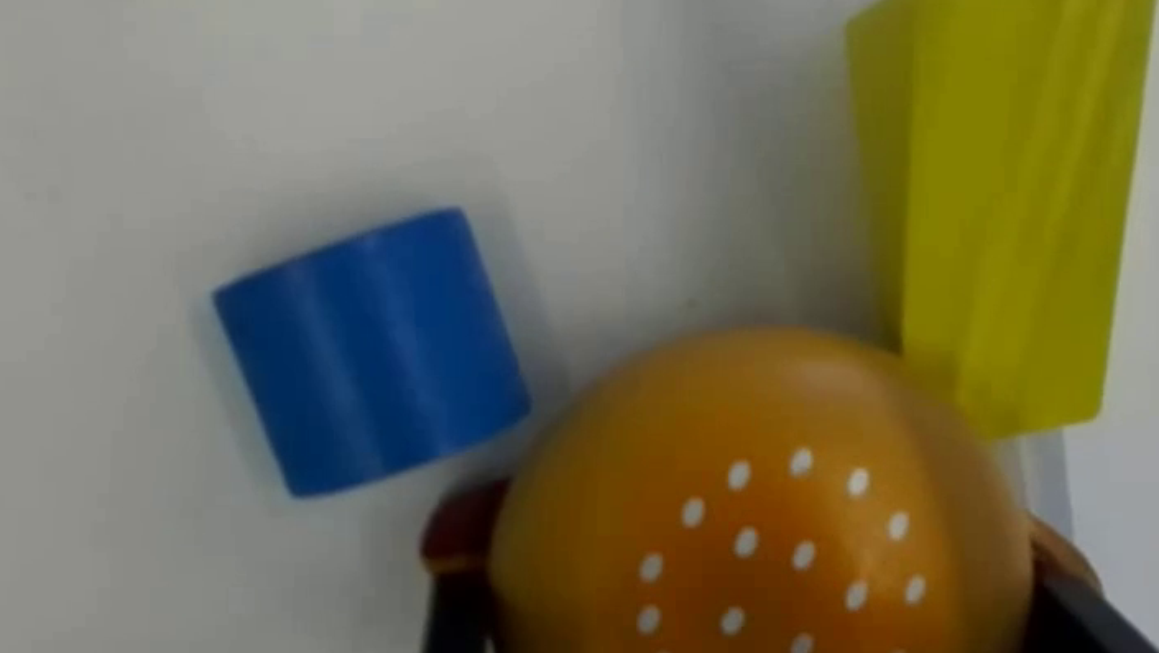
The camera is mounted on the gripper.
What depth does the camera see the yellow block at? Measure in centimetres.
14
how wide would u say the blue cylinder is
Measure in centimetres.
3
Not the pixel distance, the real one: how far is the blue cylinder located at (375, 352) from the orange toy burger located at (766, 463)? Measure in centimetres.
5
